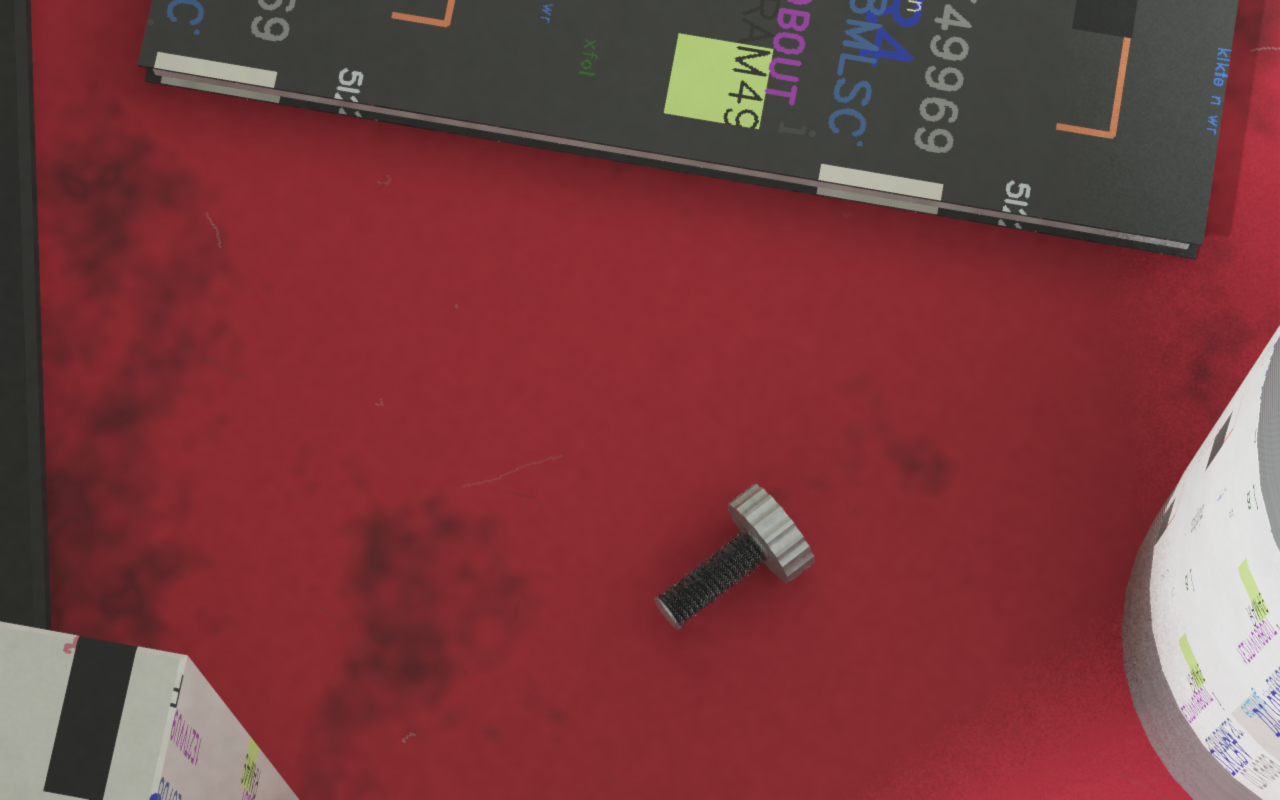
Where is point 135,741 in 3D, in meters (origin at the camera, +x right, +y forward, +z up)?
(-0.071, 0.482, -0.048)

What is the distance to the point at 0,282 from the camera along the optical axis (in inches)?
26.29

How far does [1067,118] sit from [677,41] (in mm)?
79

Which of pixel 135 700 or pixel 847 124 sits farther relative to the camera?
pixel 847 124

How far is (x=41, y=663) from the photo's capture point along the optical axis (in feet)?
1.590

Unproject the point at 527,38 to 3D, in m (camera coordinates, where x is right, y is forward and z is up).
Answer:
(-0.022, 0.679, 0.072)

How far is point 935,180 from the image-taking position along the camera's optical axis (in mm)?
671

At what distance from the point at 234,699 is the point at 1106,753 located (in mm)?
168

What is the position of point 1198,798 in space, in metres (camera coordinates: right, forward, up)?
(0.106, 0.647, -0.076)

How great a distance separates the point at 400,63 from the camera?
678mm

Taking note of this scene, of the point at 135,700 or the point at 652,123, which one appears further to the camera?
the point at 652,123

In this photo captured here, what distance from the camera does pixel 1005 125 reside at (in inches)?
26.54

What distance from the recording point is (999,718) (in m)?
0.655

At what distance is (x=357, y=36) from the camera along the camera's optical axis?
680mm

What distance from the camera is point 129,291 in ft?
2.223

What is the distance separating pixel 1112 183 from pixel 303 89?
0.161m

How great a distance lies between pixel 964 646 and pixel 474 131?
142 millimetres

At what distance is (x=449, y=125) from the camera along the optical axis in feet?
2.246

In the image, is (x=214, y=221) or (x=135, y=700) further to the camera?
(x=214, y=221)

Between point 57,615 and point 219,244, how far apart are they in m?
0.081

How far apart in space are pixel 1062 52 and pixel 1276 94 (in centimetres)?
4.6
